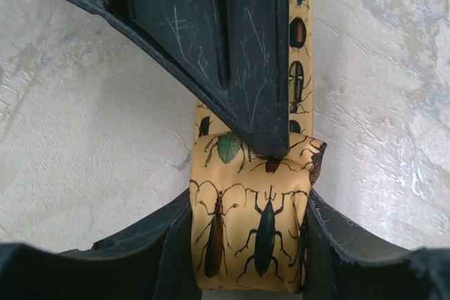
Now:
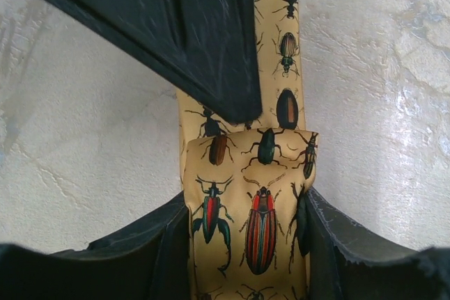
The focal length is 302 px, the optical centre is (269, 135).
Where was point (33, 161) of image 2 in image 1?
[10, 236]
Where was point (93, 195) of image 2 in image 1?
hidden
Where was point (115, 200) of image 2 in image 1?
hidden
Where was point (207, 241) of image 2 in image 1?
moved
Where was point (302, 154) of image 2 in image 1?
moved
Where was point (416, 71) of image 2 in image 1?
[430, 153]
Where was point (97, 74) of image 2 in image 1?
[93, 136]
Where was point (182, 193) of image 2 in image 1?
on the gripper
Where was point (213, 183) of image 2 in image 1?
moved
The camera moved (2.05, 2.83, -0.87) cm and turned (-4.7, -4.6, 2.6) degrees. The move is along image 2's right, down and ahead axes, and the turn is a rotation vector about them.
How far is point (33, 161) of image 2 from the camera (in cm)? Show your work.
Same point in image 1: (10, 236)
Lens distortion: small
With the camera's turn undone = (10, 236) rotated by (4.7, 4.6, -2.6) degrees = (59, 214)
Shift in y = 214 − 161 = 53 px
Pixels from centre = 214 − 135 = 79 px
Depth = (focal length × move down − pixels from centre × move ahead) / shift = (302 × 2.83 − 79 × (-0.87)) / 53 = (854.66 − (-68.73)) / 53 = 923.39 / 53 = 17.4 cm
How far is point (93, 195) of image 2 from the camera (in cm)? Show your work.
Same point in image 1: hidden, so can't triangulate
Estimated depth ≈ 16.3 cm
